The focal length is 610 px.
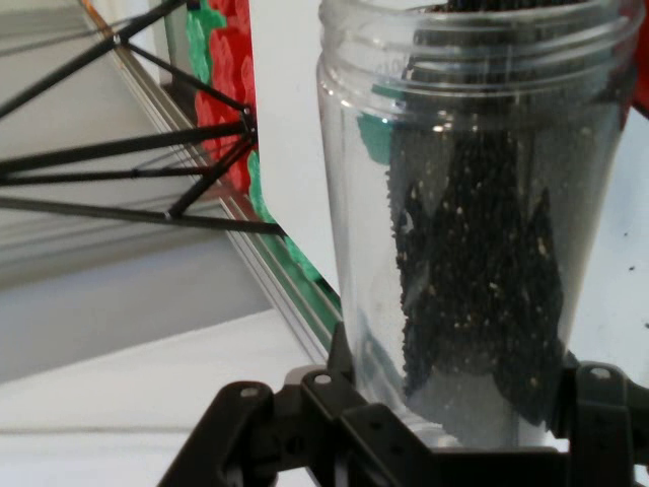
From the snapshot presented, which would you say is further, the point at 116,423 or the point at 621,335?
the point at 116,423

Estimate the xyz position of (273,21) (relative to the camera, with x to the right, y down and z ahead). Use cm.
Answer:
(-5.4, -23.1, 64.1)

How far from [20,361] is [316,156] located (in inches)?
21.09

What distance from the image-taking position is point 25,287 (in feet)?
3.252

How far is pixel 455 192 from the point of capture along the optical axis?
0.113 metres

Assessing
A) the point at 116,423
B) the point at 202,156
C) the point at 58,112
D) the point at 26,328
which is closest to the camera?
the point at 116,423

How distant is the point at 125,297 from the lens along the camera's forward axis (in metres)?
0.980

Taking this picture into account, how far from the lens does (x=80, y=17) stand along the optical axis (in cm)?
243.2

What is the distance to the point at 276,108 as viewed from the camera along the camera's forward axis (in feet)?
2.291

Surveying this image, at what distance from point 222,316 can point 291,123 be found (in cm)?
39.4

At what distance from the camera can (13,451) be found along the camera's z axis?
73.2 centimetres

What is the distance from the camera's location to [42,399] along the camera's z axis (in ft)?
2.631

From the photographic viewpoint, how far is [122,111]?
1.653 meters

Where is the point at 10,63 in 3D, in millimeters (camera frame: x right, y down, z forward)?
(-987, -566, 1943)

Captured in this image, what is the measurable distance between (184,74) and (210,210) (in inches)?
12.29

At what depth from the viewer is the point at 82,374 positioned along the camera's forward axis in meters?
0.841

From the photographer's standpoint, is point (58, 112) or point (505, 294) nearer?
point (505, 294)

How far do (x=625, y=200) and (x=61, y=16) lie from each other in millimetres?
2551

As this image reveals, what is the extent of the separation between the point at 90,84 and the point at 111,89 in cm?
7.5

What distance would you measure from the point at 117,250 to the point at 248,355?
0.361 m

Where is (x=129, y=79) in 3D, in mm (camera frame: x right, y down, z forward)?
(-555, -465, 1753)

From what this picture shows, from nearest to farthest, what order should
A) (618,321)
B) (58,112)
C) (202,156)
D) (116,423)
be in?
(618,321)
(116,423)
(202,156)
(58,112)

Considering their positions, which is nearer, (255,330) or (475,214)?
(475,214)
